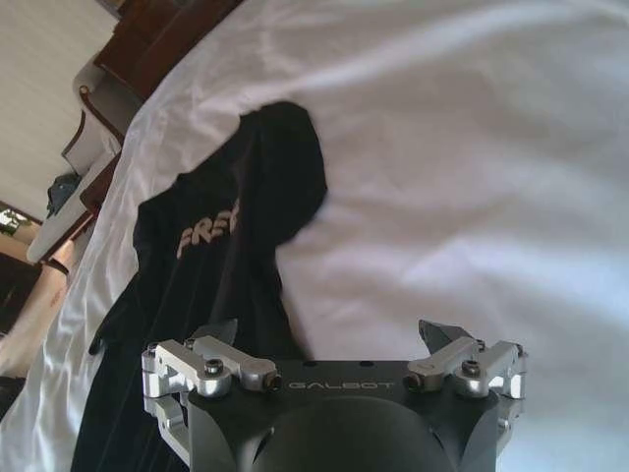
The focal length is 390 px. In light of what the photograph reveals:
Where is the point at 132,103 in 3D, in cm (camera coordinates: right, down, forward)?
(-143.5, -109.3, 309.0)

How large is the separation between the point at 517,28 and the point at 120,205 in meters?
1.00

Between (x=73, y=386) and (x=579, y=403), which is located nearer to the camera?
(x=579, y=403)

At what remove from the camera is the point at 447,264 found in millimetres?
297

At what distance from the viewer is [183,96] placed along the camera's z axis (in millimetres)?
1158

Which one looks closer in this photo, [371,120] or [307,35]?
[371,120]

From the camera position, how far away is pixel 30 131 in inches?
136.33

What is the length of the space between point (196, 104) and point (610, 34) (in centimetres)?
91.4

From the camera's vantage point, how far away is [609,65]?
0.909 feet

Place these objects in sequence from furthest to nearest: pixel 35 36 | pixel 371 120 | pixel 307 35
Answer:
pixel 35 36, pixel 307 35, pixel 371 120

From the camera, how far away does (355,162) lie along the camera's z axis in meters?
0.42

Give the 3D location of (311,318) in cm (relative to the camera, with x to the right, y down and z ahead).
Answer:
(0.1, 7.4, 36.1)

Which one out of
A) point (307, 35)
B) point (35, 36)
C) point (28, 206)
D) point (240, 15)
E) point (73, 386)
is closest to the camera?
point (73, 386)

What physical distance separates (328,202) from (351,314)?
13.8 centimetres

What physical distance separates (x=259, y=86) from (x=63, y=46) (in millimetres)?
3261

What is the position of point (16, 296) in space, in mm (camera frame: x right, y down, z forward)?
(-3369, 659, 4378)

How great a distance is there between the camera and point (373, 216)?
366 millimetres

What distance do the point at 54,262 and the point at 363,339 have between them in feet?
14.11

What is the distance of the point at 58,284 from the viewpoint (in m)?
3.83

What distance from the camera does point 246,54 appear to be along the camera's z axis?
2.953ft

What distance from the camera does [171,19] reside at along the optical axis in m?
2.65

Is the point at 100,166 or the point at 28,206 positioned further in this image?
the point at 28,206

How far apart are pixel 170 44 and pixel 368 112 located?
282.6 cm
